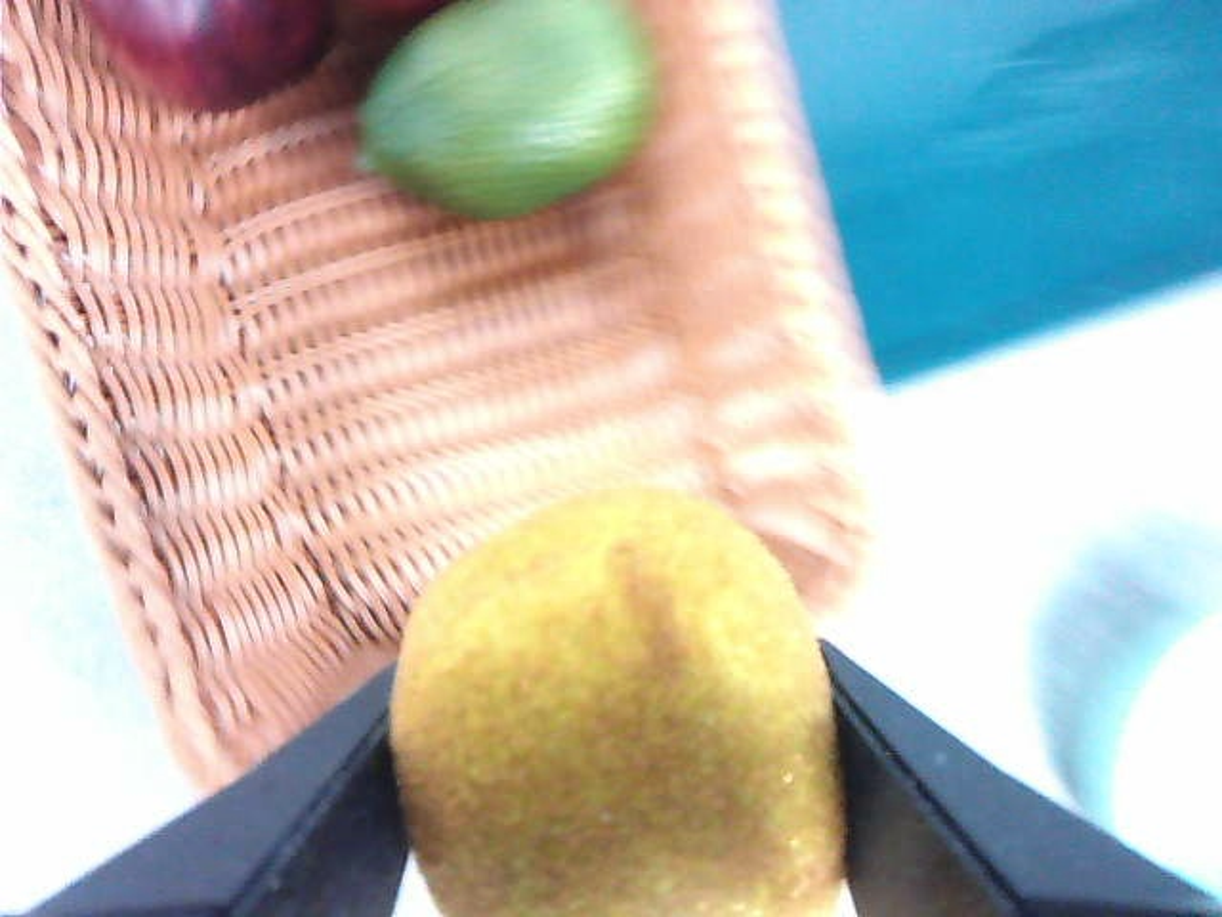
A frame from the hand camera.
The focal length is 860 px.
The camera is 29.3 cm above the work surface.
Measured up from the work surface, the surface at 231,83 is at 4.1 cm.
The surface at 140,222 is 2.8 cm above the work surface.
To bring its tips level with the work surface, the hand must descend 17.0 cm.
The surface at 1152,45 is 0.0 cm above the work surface.
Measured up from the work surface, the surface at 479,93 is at 6.1 cm.
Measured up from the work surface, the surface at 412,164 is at 4.9 cm.
